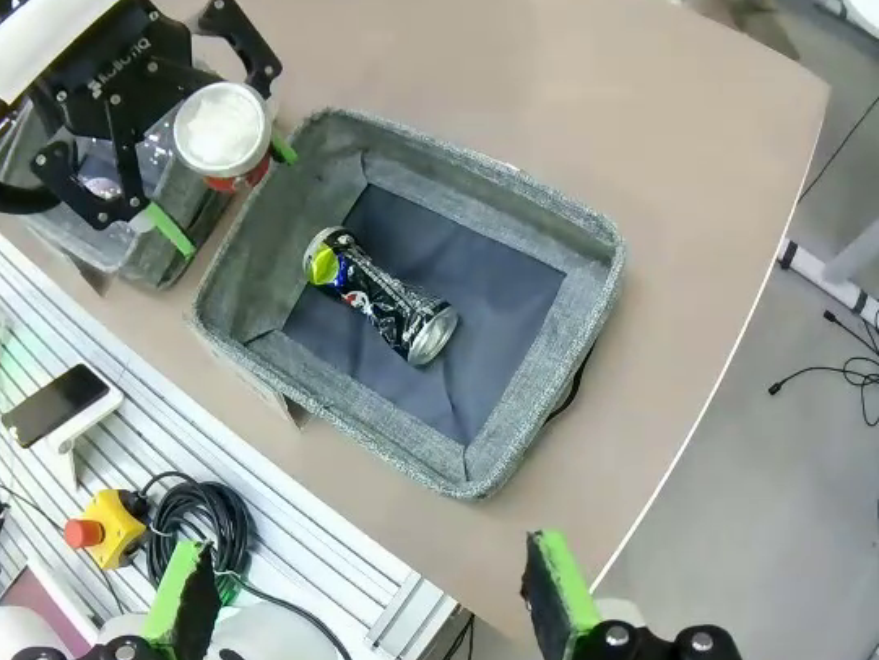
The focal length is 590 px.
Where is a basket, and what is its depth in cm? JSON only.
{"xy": [538, 420], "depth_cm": 37.1}
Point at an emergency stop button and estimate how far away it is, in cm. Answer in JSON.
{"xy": [96, 534], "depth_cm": 66.2}
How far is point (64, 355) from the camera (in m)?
0.819
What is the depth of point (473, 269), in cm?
47.5
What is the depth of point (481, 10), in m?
0.513
